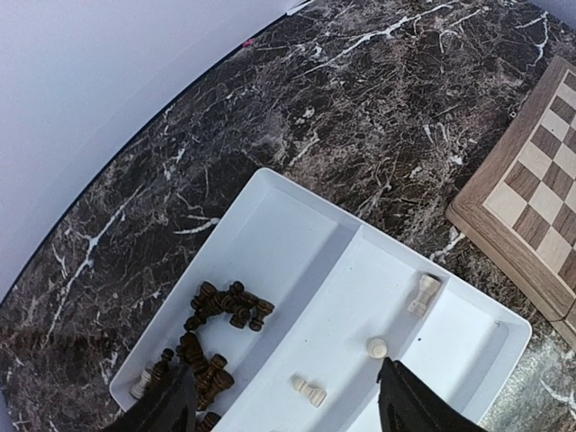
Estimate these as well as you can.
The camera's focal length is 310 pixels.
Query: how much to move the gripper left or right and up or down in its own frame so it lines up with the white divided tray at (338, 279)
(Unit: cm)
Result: 4.6cm right, 6.4cm down
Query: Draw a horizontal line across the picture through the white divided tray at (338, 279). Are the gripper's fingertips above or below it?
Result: Below
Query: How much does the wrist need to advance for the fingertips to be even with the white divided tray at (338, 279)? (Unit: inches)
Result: About 5.8in
